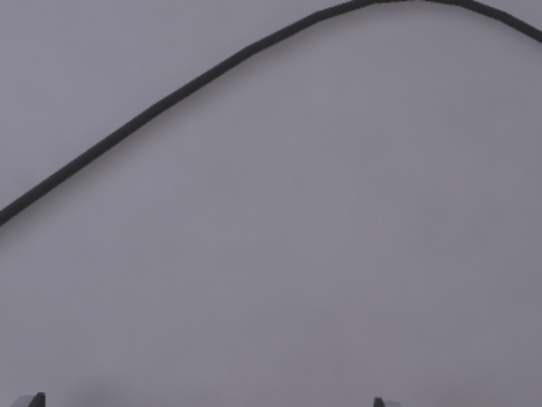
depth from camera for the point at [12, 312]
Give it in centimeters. 12.2
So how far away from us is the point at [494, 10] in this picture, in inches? 6.4
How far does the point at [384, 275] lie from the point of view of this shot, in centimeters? 13.9
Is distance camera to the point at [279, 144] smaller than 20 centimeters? yep
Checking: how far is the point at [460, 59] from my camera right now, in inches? 6.3
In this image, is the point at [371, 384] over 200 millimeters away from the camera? nope
